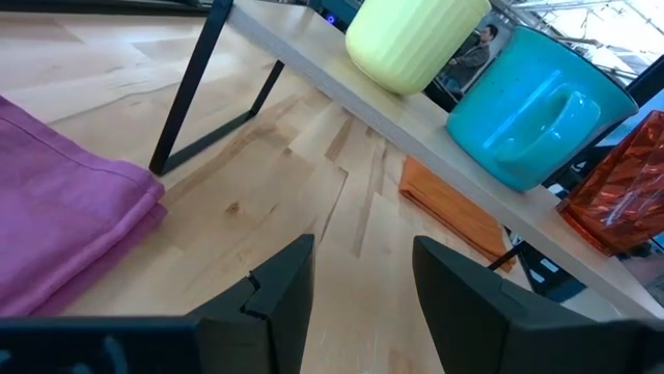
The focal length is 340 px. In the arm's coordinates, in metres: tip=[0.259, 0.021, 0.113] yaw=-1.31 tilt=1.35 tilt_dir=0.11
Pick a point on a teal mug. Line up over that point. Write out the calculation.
Teal mug: at (543, 103)
Spot straight below the gripper: (331, 284)
Error right in the picture ≈ 0.149 m
Error up in the picture ≈ 0.190 m
Picture right, in the arm's axes = (cos(yaw), sin(yaw)) = (cos(-1.31), sin(-1.31)) = (0.258, -0.966)
Picture up, in the arm's axes = (-sin(yaw), cos(yaw)) = (0.966, 0.258)
Move = error right × picture right + error up × picture up = 0.149 × (0.258, -0.966) + 0.190 × (0.966, 0.258) = (0.222, -0.095) m
New position = tip + move = (0.259, 0.021) + (0.222, -0.095) = (0.481, -0.074) m
Distance to move = √(0.222² + (-0.095)²) = 0.241 m
Already lined up (within 0.02 m)? 0.241 ≥ 0.02, so no
